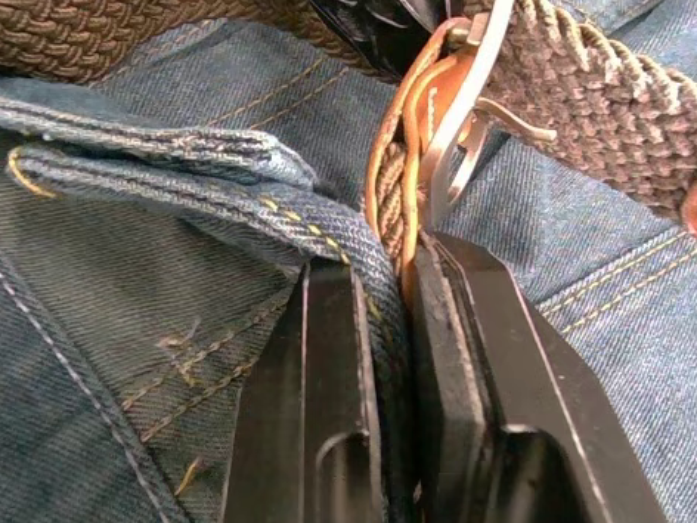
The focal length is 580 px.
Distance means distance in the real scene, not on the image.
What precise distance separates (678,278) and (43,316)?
0.457 ft

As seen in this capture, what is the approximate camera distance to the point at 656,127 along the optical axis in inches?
3.46

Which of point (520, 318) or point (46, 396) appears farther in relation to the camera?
point (46, 396)

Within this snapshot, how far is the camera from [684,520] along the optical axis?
123 millimetres

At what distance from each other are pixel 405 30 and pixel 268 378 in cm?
6.0

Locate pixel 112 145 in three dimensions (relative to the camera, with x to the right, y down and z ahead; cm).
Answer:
(-3.2, -1.6, 7.8)

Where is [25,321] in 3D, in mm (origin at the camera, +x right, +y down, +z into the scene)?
(-56, 10, 100)

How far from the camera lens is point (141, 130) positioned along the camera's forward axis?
0.269ft

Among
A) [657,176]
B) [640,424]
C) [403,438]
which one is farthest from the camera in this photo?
[640,424]

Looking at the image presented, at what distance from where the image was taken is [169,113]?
5.18 inches

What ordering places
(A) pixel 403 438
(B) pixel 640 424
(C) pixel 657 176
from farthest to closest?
1. (B) pixel 640 424
2. (C) pixel 657 176
3. (A) pixel 403 438

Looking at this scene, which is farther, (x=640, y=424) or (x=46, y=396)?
(x=640, y=424)

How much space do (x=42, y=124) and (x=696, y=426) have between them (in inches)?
5.67

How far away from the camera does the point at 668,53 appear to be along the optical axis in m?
0.17

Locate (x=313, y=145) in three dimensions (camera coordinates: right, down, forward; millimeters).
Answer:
(-8, -28, 139)

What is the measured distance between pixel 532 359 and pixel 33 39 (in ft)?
0.34

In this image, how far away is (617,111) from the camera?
0.09 metres

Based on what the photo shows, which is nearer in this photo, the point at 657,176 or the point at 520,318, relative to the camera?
the point at 520,318

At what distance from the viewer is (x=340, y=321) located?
0.07 m

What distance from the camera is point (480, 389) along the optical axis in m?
0.06

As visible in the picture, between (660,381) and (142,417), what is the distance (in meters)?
0.11

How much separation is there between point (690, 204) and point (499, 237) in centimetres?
4.4

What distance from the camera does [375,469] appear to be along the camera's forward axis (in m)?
0.06
